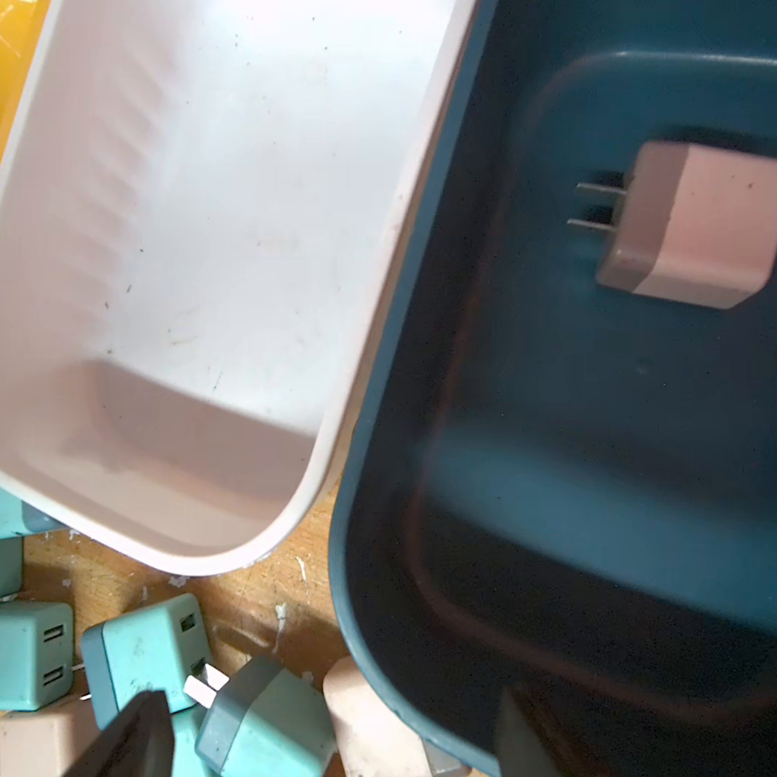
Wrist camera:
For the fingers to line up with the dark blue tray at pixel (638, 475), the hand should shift 110 millimeters right.
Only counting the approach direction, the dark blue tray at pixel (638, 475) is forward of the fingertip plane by 94 millimeters.
